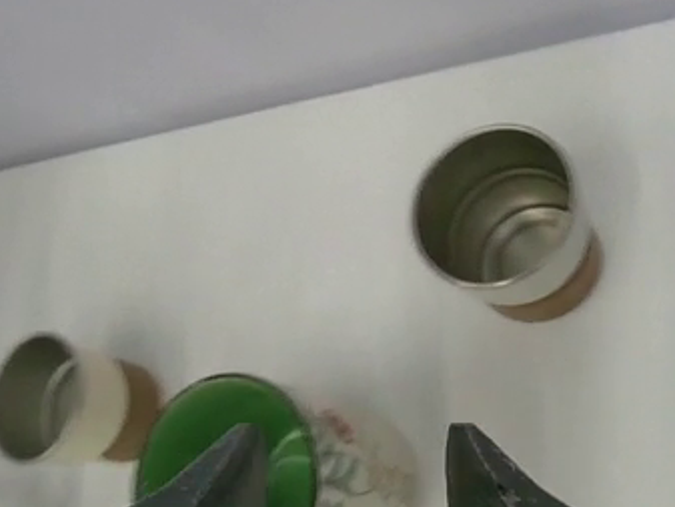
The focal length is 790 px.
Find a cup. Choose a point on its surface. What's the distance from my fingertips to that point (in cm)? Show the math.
Where the fingertips would meet: pixel (352, 440), depth ~ 14.9 cm
Cup: pixel (503, 231), depth ~ 41.3 cm
Forward = object depth - fingertip depth = 41.3 - 14.9 = 26.4 cm
Right of the fingertips ~ 7.3 cm
Down from the fingertips ~ -7.4 cm
Straight-line distance = sqrt(forward**2 + right**2 + down**2) = sqrt(26.4**2 + 7.3**2 + (-7.4)**2) = 28.4 cm
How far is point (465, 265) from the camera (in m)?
0.40
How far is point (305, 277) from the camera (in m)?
0.49
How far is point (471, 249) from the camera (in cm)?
40.2
